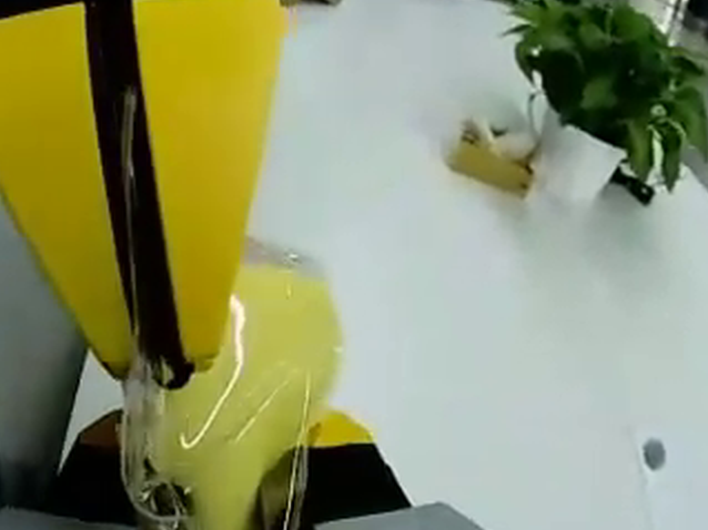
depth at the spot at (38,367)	352 mm
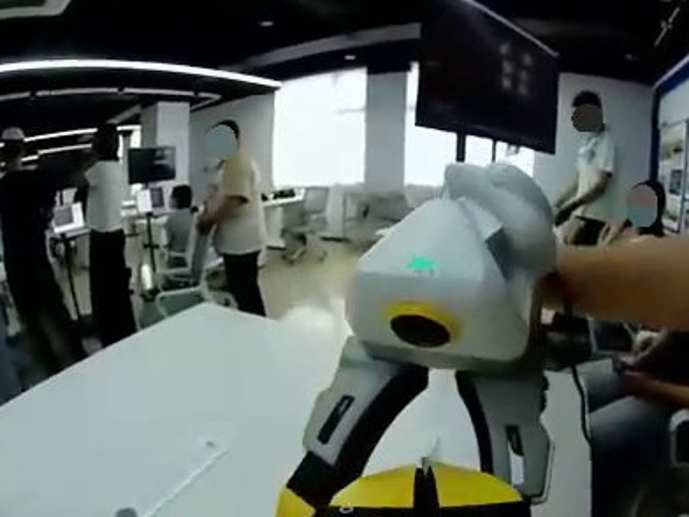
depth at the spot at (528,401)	141 mm
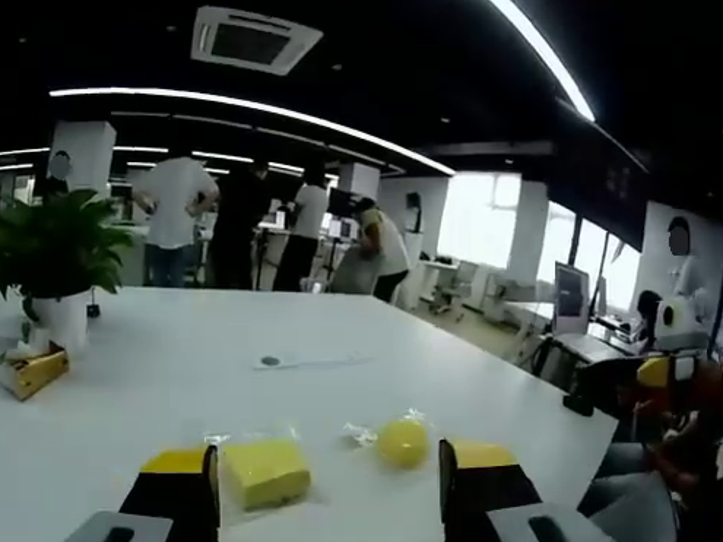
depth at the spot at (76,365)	372 mm
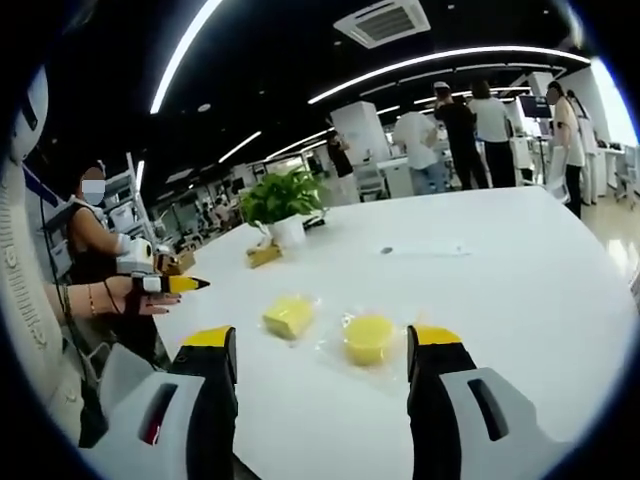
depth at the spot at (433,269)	436 mm
